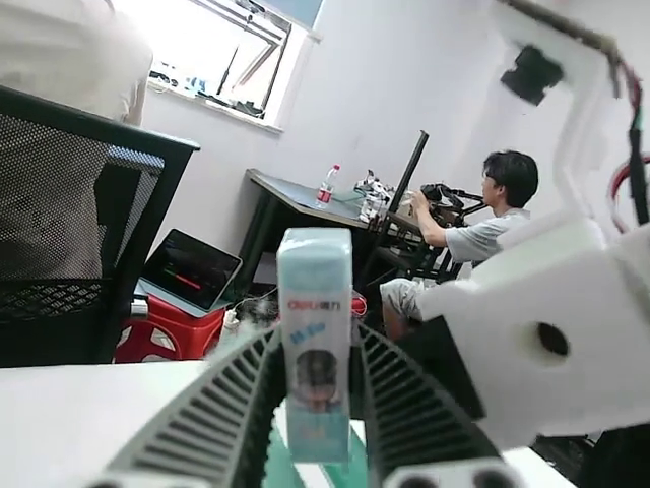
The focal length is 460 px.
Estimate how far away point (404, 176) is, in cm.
219.6
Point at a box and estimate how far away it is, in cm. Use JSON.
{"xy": [316, 295], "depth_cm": 11.2}
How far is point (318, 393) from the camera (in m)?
0.12
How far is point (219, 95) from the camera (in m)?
2.07
